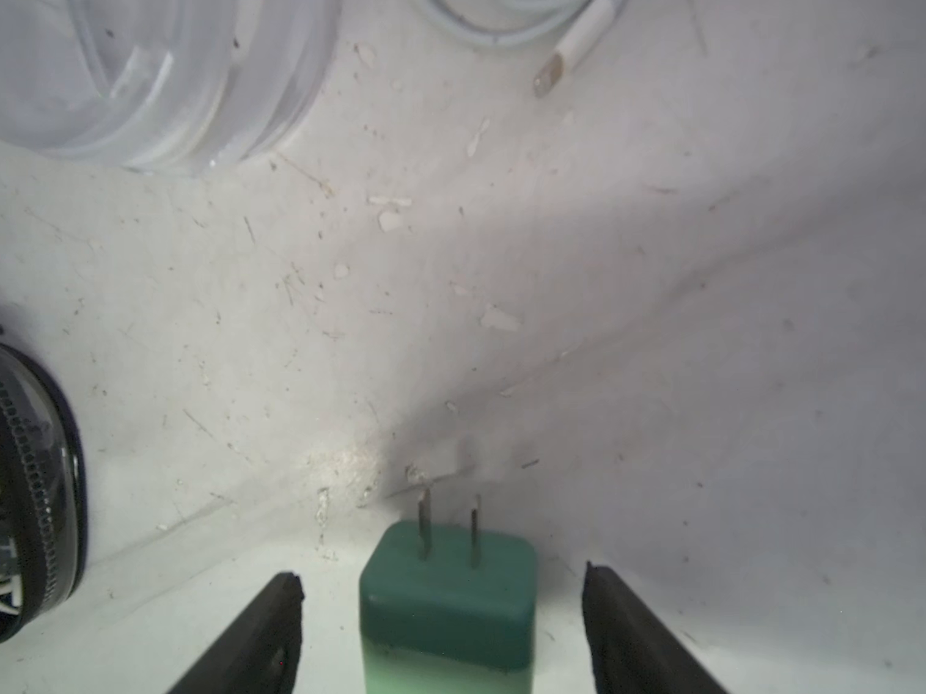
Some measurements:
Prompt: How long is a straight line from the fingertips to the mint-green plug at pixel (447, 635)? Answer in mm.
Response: Roughly 8 mm.

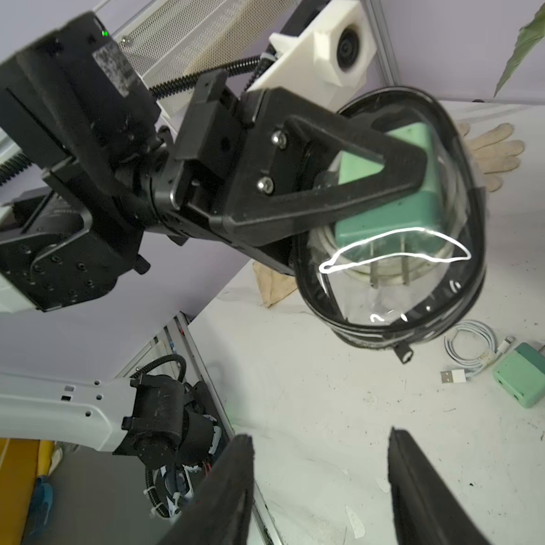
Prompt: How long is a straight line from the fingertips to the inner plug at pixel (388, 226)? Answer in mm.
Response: Roughly 75 mm.

